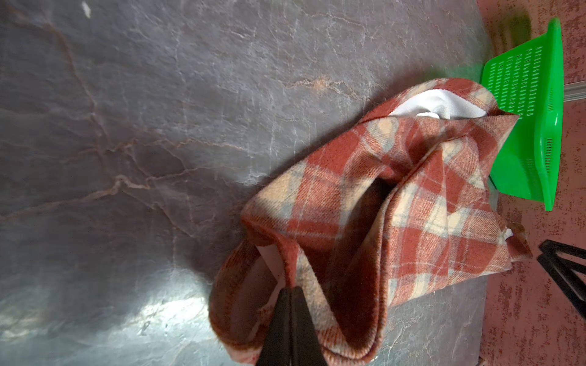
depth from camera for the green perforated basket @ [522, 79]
roughly 365 mm

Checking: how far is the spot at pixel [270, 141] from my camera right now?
roughly 149 mm

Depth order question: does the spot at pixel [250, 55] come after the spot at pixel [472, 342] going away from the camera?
nope

